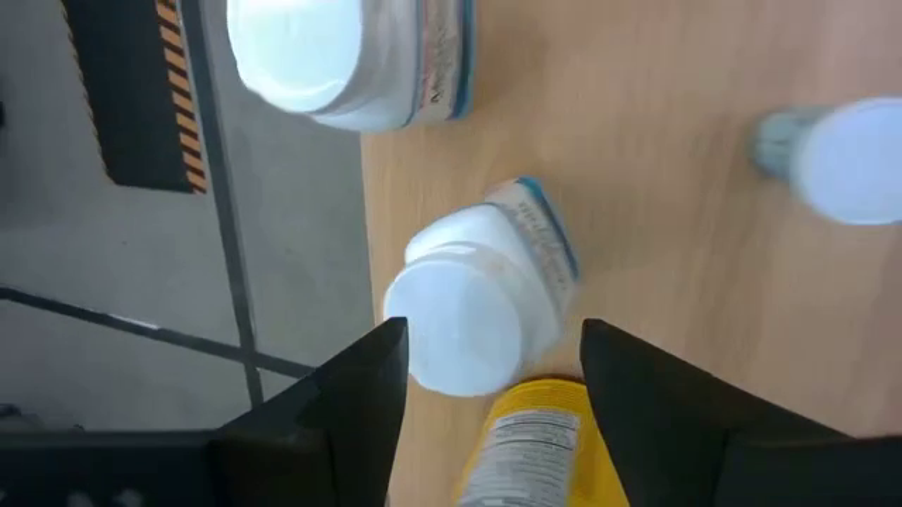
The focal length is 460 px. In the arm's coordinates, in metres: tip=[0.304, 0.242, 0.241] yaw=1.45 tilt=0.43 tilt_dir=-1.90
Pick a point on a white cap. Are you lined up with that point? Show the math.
White cap: at (847, 159)
Where the gripper would land: (568, 253)
Offset right in the image: about 0.067 m
Offset up in the image: about 0.041 m
Image right, in the arm's axes = (cos(yaw), sin(yaw)) = (cos(1.45), sin(1.45)) = (0.121, 0.993)
Image up, in the arm's axes = (-sin(yaw), cos(yaw)) = (-0.993, 0.121)
Move = offset right * image right + offset up * image up = 0.067 * (0.121, 0.993) + 0.041 * (-0.993, 0.121) = (-0.033, 0.071) m
Goal = tip + move = (0.304, 0.242) + (-0.033, 0.071) = (0.271, 0.313) m
Length of the move = sqrt((-0.033)^2 + 0.071^2) = 0.078 m
Lined up (within 0.02 m)? 0.078 >= 0.02, so no
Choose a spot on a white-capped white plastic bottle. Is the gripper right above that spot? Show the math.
White-capped white plastic bottle: at (355, 62)
Where the gripper would land: (568, 253)
Offset right in the image: about -0.034 m
Offset up in the image: about 0.062 m
Image right, in the arm's axes = (cos(yaw), sin(yaw)) = (cos(1.45), sin(1.45)) = (0.121, 0.993)
Image up, in the arm's axes = (-sin(yaw), cos(yaw)) = (-0.993, 0.121)
Move = offset right * image right + offset up * image up = -0.034 * (0.121, 0.993) + 0.062 * (-0.993, 0.121) = (-0.066, -0.026) m
Goal = tip + move = (0.304, 0.242) + (-0.066, -0.026) = (0.238, 0.216) m
Length of the move = sqrt((-0.066)^2 + (-0.026)^2) = 0.071 m
Lined up (within 0.02 m)? 0.071 >= 0.02, so no
